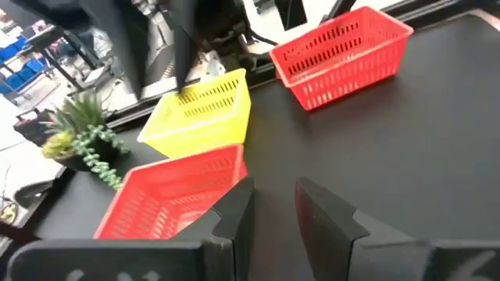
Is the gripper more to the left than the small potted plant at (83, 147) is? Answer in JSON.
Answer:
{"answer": false}
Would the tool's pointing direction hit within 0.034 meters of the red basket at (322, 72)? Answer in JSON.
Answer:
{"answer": false}
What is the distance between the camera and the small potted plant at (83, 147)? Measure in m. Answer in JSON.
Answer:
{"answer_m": 0.417}
